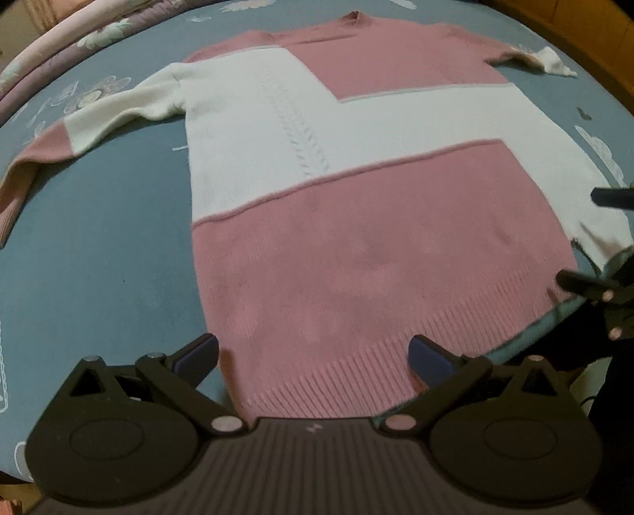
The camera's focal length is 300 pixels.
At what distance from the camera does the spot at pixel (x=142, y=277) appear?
About 0.190m.
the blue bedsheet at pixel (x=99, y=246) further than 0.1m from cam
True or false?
True.
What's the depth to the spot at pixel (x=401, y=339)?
About 0.167m.
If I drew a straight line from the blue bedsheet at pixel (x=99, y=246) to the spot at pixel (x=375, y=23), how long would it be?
About 0.530m.
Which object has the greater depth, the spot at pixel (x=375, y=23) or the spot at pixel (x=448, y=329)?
The spot at pixel (x=375, y=23).
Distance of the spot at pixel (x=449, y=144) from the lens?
About 0.238m.
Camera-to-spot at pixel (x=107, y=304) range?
About 0.181m.
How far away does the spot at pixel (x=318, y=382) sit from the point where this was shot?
About 0.158m.
